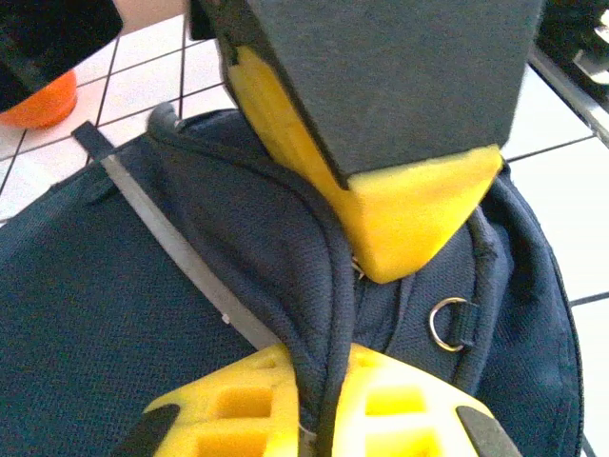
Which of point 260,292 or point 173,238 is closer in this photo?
point 260,292

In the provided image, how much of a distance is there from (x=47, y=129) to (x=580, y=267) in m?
0.51

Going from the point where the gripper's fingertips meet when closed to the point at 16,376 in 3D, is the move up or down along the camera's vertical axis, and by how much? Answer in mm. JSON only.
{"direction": "down", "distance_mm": 26}

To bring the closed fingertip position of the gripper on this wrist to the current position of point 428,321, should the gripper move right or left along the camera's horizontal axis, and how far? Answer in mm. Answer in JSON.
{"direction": "right", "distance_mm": 37}

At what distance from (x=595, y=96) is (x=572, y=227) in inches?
4.38

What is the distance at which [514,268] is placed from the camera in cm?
13.5

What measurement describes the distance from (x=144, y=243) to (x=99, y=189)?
0.162ft

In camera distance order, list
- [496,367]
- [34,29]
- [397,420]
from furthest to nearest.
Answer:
[496,367], [34,29], [397,420]

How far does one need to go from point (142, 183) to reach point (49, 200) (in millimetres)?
80

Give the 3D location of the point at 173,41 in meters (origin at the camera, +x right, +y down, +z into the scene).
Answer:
(-0.161, -0.236, 0.466)

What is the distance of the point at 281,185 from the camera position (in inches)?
4.03

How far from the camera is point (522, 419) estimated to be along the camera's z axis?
4.50 inches

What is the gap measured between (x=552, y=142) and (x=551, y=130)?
0.036 ft

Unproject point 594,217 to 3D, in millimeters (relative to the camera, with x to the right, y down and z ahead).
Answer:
(167, -8, 214)

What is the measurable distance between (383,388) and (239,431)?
28 millimetres

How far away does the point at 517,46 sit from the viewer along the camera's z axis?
61 mm

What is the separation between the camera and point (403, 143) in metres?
0.07

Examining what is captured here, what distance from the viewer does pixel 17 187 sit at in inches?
14.89

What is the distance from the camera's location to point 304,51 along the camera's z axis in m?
0.05

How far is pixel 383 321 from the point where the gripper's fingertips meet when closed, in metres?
0.03

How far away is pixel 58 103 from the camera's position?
1.328 feet

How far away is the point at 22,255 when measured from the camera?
0.19m

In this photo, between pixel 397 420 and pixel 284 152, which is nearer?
pixel 397 420

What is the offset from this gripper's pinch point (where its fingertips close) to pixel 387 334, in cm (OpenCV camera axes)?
(2.4, -0.3, 1.8)

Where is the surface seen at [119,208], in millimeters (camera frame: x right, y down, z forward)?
(-91, -11, 185)

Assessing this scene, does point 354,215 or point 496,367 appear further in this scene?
point 496,367

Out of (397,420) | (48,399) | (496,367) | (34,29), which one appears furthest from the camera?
(48,399)
